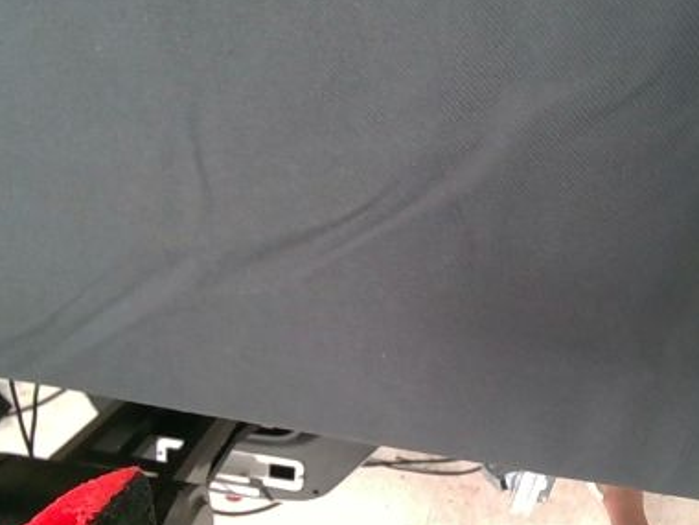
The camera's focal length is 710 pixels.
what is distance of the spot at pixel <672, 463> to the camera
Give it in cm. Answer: About 23 centimetres.
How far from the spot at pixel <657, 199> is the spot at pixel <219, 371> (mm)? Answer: About 150 millimetres.
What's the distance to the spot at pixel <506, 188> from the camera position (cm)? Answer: About 20 centimetres.
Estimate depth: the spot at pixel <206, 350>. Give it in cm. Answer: About 24 centimetres.
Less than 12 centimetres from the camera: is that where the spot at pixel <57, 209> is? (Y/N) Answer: N.
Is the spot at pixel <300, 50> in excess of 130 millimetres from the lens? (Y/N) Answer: Y.
